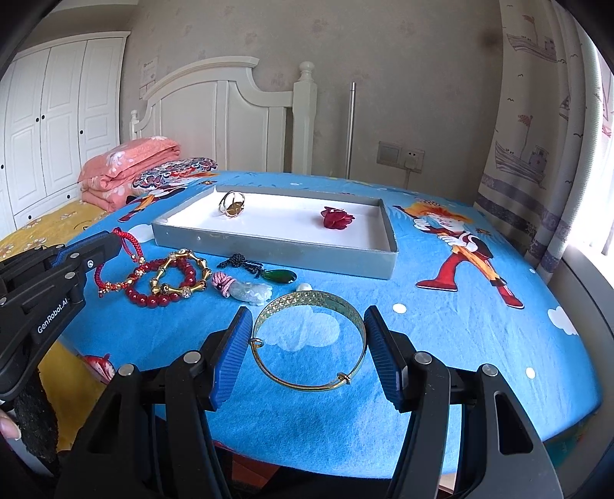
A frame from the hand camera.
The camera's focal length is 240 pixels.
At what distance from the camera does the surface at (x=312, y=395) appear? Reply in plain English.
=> 12.6 cm or so.
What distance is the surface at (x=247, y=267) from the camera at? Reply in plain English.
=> The camera is 23.3 cm from the surface at (x=247, y=267).
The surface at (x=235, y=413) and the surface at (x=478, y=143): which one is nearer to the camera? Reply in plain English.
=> That's the surface at (x=235, y=413).
